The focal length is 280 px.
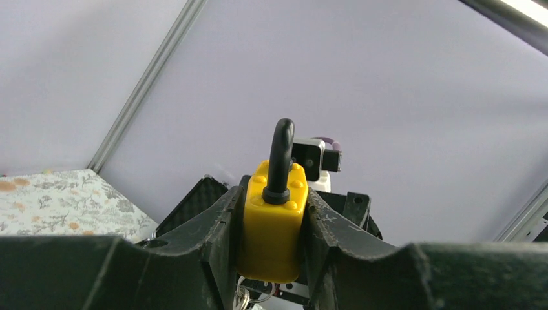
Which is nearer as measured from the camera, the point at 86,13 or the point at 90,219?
the point at 86,13

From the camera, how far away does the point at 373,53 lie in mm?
726

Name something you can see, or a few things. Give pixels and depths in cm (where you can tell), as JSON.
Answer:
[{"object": "key ring", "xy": [249, 287]}, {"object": "yellow padlock", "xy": [271, 226], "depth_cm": 10.5}]

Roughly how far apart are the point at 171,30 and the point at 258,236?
0.844 meters

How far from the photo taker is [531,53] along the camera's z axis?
0.664 metres

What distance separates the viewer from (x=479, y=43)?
68.3 cm

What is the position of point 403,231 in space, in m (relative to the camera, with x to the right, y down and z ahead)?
(0.339, 0.194, 0.730)

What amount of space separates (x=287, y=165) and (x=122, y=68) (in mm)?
781

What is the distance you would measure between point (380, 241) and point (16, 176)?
832 millimetres

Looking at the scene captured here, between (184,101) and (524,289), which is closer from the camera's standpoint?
(524,289)

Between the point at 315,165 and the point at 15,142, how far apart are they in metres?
0.684

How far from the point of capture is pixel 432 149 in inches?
28.00

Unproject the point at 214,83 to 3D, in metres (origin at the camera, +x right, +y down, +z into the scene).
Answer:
(-0.175, -0.215, 0.802)

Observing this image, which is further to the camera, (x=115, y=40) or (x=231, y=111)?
(x=231, y=111)

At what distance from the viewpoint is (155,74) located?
81.9cm

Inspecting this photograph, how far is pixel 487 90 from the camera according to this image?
68.4 centimetres

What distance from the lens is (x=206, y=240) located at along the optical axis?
3.06 inches

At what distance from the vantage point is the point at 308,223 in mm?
111
